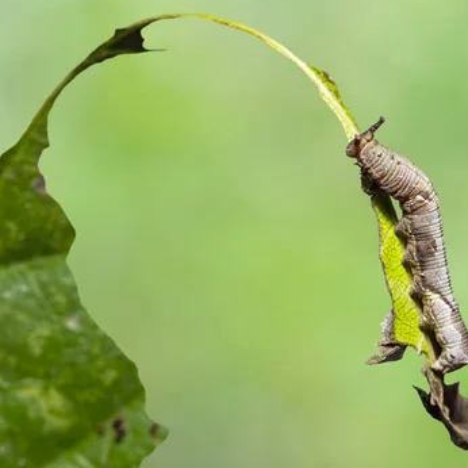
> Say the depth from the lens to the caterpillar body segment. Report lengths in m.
Approximately 0.208 meters
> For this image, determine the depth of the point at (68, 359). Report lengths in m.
Approximately 0.154 meters
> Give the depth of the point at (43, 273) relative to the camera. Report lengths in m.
Approximately 0.154 meters
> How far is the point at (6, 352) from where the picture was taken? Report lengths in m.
Approximately 0.151 meters
